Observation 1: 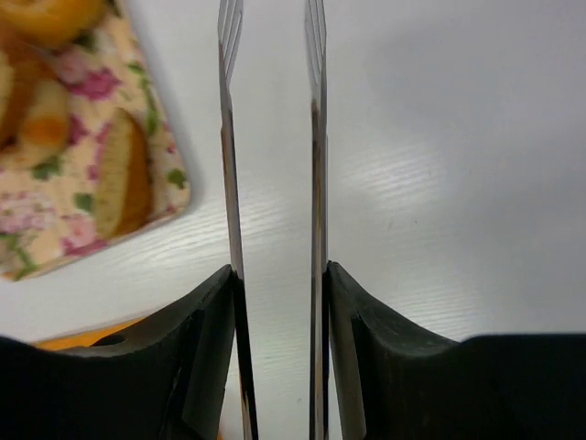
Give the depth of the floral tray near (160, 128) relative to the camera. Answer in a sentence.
The camera is 311 millimetres from the floral tray near (160, 128).

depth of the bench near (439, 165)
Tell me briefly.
279 millimetres, roughly.

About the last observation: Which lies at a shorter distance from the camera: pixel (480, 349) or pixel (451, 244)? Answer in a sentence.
Pixel (480, 349) is closer.

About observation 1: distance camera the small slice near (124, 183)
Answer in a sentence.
The camera is 277 millimetres from the small slice near (124, 183).

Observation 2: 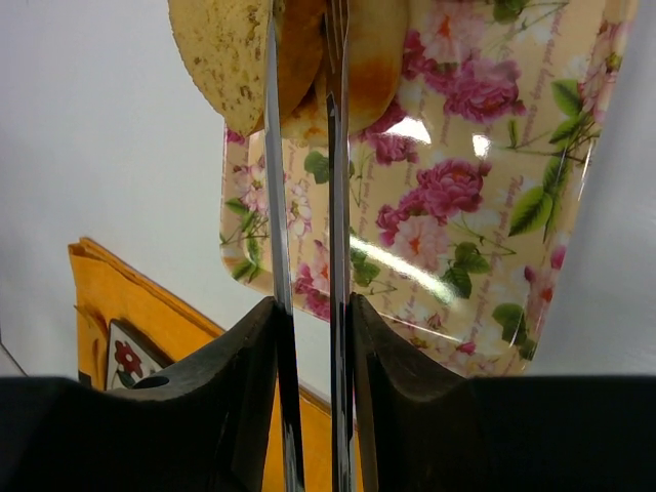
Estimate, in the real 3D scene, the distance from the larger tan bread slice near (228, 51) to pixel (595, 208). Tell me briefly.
About 176 millimetres apart.

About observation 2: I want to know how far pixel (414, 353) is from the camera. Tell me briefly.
Looks like 90 millimetres.

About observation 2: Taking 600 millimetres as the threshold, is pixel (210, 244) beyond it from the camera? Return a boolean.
false

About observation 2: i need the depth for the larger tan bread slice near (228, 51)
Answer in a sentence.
The larger tan bread slice near (228, 51) sits about 187 millimetres away.

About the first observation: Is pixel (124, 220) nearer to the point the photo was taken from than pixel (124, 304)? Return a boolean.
true

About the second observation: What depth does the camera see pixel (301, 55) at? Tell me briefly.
Somewhere near 139 millimetres.

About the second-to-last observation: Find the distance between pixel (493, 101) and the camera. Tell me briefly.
Roughly 269 millimetres.

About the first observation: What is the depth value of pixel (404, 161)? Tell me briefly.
Around 283 millimetres.

